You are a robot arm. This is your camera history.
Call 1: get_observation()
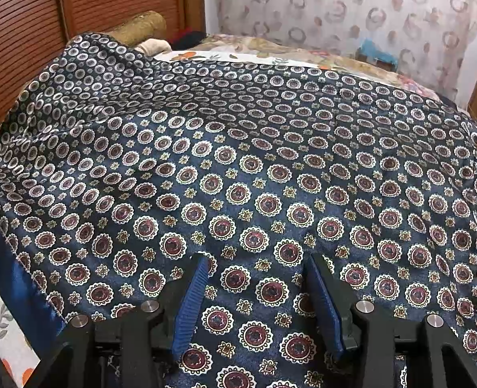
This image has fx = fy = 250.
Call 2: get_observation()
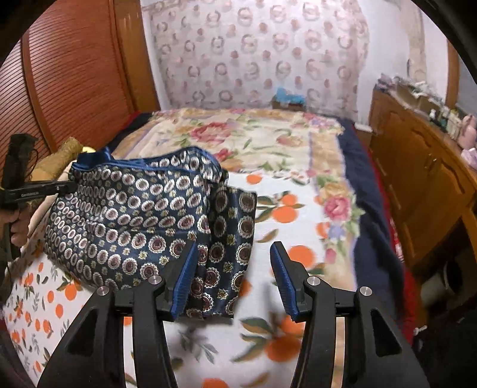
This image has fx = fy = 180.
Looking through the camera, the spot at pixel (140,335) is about 4.2 centimetres away.
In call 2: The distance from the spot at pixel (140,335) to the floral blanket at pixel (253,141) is 91.7 centimetres.
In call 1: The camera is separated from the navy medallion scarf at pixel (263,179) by 15.5 centimetres.
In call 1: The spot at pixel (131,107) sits 22.4 centimetres from the camera.
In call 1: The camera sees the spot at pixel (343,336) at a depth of 5.9 centimetres.
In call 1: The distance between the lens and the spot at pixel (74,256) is 12.1 centimetres.
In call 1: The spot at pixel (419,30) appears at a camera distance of 115.2 centimetres.
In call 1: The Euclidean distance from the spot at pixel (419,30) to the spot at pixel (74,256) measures 216.1 centimetres.
